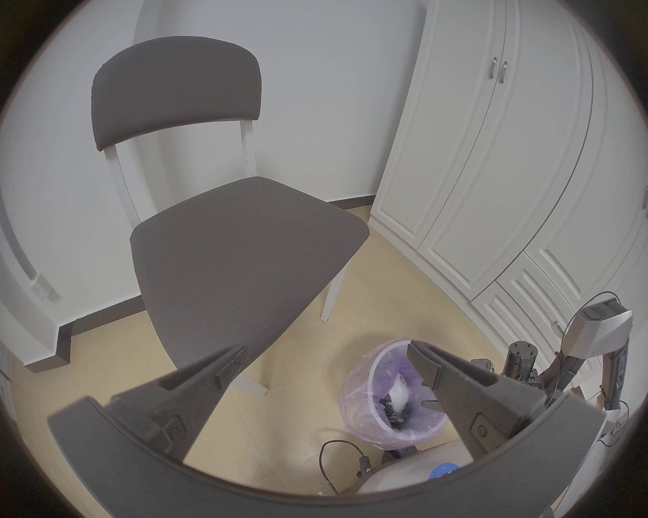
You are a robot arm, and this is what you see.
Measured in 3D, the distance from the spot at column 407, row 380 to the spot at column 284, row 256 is 19 inches.
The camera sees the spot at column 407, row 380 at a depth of 16 inches.
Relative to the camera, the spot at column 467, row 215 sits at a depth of 24 inches.
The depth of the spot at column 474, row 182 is 21 inches.
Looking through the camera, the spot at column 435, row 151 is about 25 inches away.
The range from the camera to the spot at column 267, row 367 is 20 inches.
